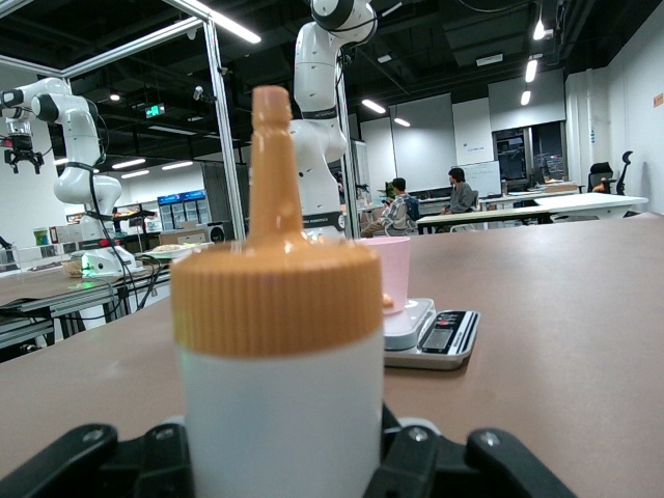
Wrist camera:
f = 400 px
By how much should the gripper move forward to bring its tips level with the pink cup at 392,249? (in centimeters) Close to 28 centimeters.
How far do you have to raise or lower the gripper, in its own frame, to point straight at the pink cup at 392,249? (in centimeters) Go 3 centimeters up.
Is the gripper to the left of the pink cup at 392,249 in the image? yes
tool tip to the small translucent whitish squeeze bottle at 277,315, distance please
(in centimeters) The gap is 10 centimeters.
